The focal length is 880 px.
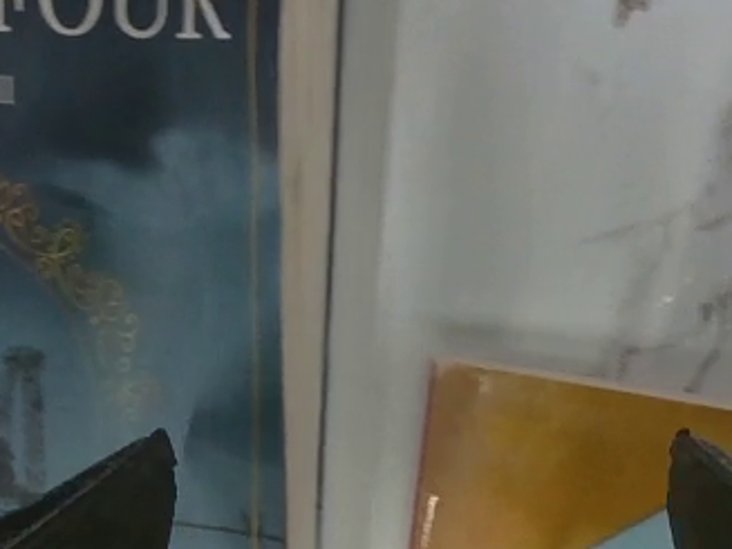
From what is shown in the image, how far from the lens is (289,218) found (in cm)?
15.2

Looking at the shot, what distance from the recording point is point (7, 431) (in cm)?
17.2

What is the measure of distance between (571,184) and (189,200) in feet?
0.22

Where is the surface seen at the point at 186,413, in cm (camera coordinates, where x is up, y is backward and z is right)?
(-2.5, -15.9, -3.2)

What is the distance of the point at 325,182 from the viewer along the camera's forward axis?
0.551 feet

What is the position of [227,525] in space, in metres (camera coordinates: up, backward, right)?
(-0.046, -0.159, -0.025)

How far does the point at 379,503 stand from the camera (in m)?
0.18

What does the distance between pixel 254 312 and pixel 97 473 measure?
1.54 inches

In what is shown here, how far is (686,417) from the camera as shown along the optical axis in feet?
0.51

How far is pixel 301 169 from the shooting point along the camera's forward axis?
0.16 metres

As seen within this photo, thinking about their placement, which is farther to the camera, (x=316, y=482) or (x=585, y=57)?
(x=316, y=482)

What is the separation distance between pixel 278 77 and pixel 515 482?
87mm

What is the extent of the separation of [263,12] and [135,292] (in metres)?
0.05

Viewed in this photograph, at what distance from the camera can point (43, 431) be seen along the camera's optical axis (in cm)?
16.9

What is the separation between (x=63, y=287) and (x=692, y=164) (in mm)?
116

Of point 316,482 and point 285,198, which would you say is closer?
point 285,198

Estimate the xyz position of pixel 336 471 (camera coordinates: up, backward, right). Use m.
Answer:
(-0.041, -0.179, -0.006)

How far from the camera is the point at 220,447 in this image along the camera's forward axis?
158mm

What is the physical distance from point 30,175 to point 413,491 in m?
0.09

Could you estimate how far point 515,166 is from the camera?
0.16m
